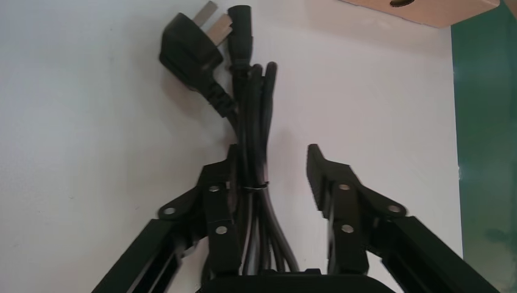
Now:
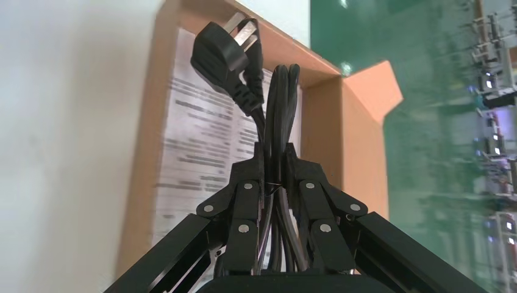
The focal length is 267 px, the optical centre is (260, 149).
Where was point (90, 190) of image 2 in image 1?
out of view
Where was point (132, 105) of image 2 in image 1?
out of view
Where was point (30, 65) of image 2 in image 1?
out of view
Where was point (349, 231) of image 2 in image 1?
on the gripper
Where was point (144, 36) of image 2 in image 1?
out of view
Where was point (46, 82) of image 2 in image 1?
out of view
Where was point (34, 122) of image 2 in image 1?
out of view
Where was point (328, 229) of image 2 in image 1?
on the gripper
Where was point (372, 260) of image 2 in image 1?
on the gripper
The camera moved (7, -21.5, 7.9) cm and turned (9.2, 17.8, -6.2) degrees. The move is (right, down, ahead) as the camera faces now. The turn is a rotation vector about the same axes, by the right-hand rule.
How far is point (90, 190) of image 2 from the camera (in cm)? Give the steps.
Same point in image 1: out of view, so can't triangulate
Estimated depth ≈ 15.7 cm
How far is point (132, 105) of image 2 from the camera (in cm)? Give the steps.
Same point in image 1: out of view, so can't triangulate
Estimated depth ≈ 18.2 cm
